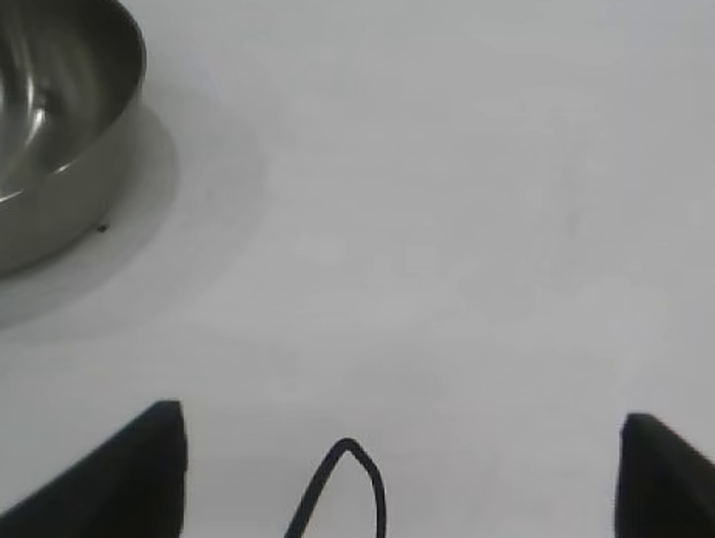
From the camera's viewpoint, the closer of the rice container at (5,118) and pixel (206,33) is the rice container at (5,118).
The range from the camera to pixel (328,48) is 22.9 inches.
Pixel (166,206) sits 18.8 inches from the camera.
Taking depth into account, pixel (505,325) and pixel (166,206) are 8.3 inches apart.
